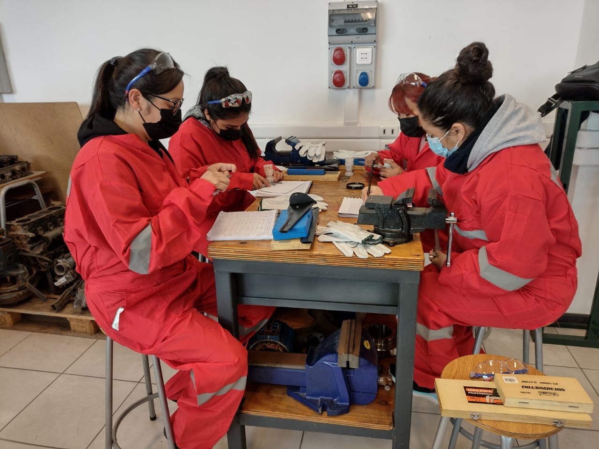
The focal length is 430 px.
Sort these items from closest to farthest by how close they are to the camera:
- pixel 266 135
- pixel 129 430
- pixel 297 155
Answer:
pixel 129 430
pixel 297 155
pixel 266 135

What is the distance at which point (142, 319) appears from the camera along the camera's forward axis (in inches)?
53.5

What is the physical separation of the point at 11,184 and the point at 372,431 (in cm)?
253

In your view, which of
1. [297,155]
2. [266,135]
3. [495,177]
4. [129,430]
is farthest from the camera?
[266,135]

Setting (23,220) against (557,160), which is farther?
(23,220)

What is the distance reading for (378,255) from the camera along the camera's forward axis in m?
1.20

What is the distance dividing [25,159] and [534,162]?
10.7 ft

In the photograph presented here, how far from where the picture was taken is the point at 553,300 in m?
1.36

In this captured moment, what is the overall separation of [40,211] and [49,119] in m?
0.72

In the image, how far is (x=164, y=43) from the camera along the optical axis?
284 cm

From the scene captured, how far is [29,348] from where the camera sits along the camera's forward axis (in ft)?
7.95

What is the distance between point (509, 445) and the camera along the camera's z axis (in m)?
1.02

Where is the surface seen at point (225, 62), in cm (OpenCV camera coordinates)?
(-48, -105, 280)

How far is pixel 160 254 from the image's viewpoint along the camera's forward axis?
1229mm

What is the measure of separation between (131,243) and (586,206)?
7.49 ft

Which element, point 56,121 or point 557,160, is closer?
point 557,160

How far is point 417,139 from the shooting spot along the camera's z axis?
2.27 meters

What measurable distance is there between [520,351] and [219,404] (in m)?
1.71

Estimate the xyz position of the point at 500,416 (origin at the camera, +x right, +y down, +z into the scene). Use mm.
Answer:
(447, 427, 961)

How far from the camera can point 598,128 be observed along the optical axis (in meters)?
2.05

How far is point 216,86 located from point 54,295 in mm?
1692

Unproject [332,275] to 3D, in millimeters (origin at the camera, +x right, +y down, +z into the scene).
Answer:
(97, 148, 1256)

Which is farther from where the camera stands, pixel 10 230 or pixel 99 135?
pixel 10 230
